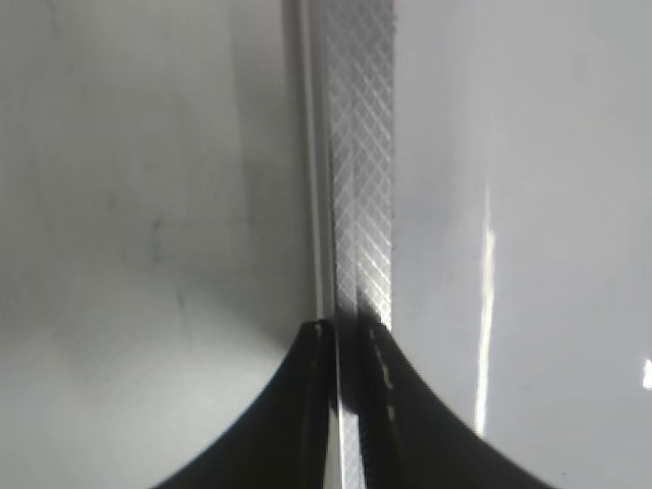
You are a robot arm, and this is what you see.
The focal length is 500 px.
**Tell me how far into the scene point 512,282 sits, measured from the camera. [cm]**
14.6 centimetres

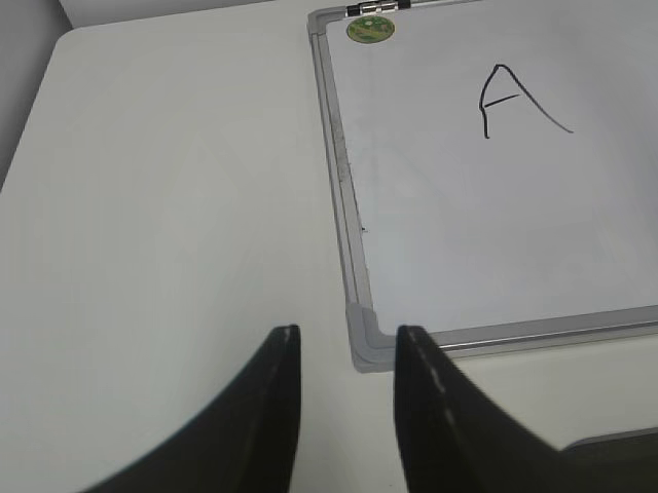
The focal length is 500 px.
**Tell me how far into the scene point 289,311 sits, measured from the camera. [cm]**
38.2 centimetres

